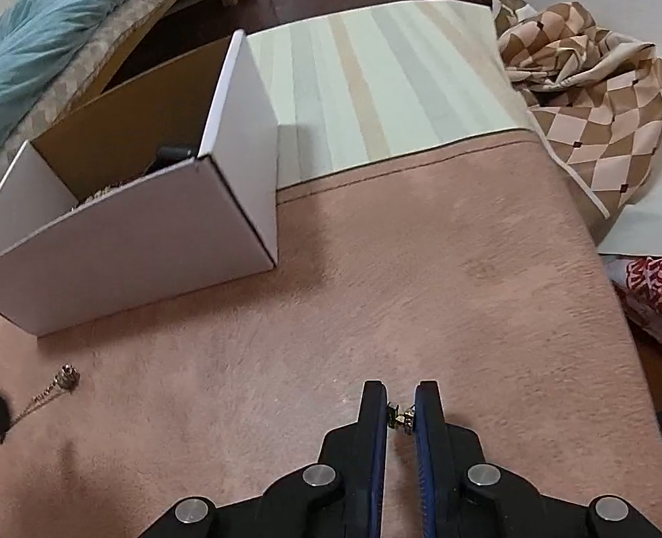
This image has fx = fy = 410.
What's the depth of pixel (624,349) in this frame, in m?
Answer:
Approx. 0.127 m.
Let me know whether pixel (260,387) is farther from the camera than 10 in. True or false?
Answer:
False.
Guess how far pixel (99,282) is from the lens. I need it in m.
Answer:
Approx. 0.183 m.
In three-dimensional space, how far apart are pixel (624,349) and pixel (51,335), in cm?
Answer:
Approx. 30.3 cm.
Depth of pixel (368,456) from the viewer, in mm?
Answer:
Approx. 80 mm.
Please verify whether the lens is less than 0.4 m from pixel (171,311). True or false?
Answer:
True.
